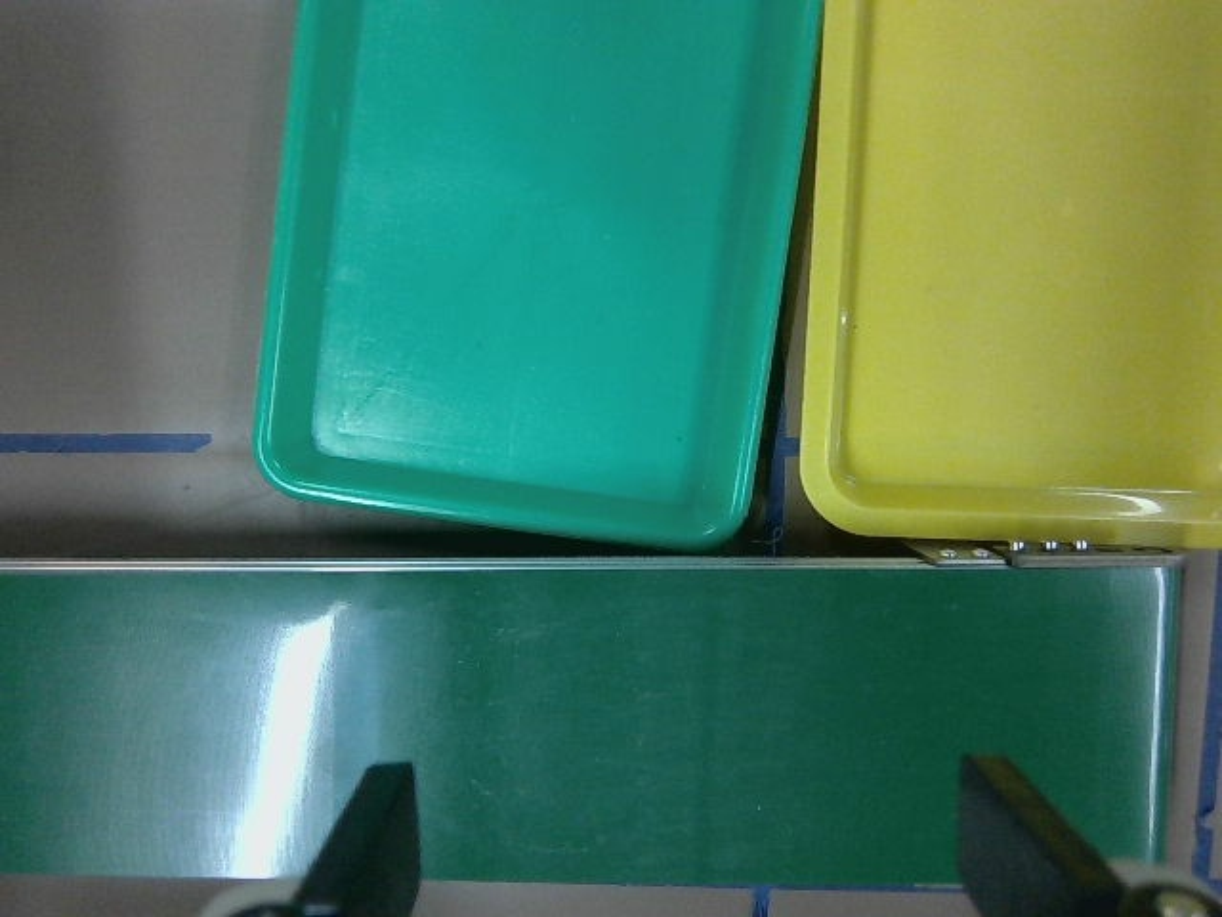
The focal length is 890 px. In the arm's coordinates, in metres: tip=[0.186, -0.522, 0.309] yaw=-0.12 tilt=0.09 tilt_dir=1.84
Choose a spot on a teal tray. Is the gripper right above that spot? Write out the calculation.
Teal tray: pixel (531, 220)
Going straight down, the gripper lands at: (662, 573)
Error right in the image ~ -0.063 m
Error up in the image ~ 0.174 m
Image right, in the arm's axes = (cos(yaw), sin(yaw)) = (cos(-0.12), sin(-0.12)) = (0.993, -0.120)
Image up, in the arm's axes = (-sin(yaw), cos(yaw)) = (0.120, 0.993)
Move = error right * image right + error up * image up = -0.063 * (0.993, -0.120) + 0.174 * (0.120, 0.993) = (-0.042, 0.180) m
New position = tip + move = (0.186, -0.522) + (-0.042, 0.180) = (0.144, -0.342) m
Length of the move = sqrt((-0.042)**2 + 0.180**2) = 0.185 m
Lined up (within 0.02 m)? 0.185 >= 0.02, so no
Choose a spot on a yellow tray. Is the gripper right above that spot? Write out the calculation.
Yellow tray: pixel (1016, 333)
Going straight down, the gripper lands at: (662, 573)
Error right in the image ~ 0.183 m
Error up in the image ~ 0.111 m
Image right, in the arm's axes = (cos(yaw), sin(yaw)) = (cos(-0.12), sin(-0.12)) = (0.993, -0.120)
Image up, in the arm's axes = (-sin(yaw), cos(yaw)) = (0.120, 0.993)
Move = error right * image right + error up * image up = 0.183 * (0.993, -0.120) + 0.111 * (0.120, 0.993) = (0.195, 0.088) m
New position = tip + move = (0.186, -0.522) + (0.195, 0.088) = (0.381, -0.434) m
Length of the move = sqrt(0.195**2 + 0.088**2) = 0.214 m
Lined up (within 0.02 m)? 0.214 >= 0.02, so no
